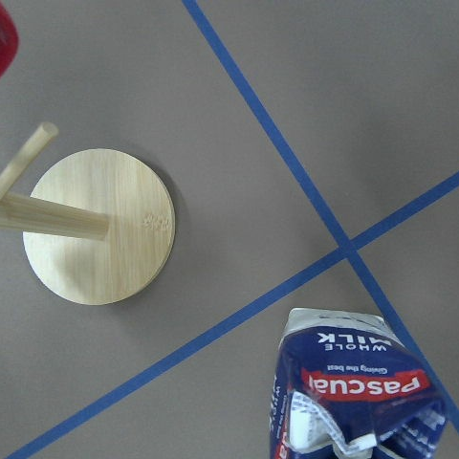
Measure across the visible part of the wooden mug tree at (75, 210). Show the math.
Actual span ≈ 12.1 cm
Edge pixels: (32, 265), (123, 153)
Apparent span = √((123 − 32)² + (265 − 153)²) = 144 px
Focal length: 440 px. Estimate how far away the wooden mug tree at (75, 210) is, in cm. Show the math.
Depth = focal length × actual span / apparent span = 440 × 12.1 / 144 = 37.0 cm
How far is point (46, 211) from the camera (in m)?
0.279
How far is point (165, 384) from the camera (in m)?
0.367
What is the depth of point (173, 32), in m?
0.384
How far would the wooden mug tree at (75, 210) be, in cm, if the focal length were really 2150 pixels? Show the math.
Depth = focal length × actual span / apparent span = 2150 × 12.1 / 144 = 180.7 cm
